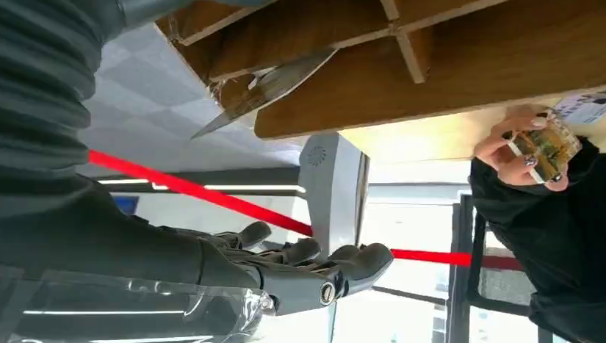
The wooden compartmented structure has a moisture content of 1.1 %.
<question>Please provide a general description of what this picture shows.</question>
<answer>The picture shows a dark robotic hand in an indoor space with a wooden compartmented structure, a pale grey box-like object, a red band, bright windows and a person in dark clothing.</answer>
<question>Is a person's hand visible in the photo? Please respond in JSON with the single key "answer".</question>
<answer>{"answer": "yes"}</answer>
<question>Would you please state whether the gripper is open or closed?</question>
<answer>The gripper appears to be open.</answer>
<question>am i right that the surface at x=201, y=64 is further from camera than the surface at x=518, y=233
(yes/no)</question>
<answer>No</answer>
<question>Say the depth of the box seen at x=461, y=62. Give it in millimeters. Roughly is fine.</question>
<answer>120 mm</answer>
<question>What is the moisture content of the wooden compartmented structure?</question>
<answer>Its moisture content is 1.1 %.</answer>
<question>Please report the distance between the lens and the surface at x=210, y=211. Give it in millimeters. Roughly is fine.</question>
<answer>4123 mm</answer>
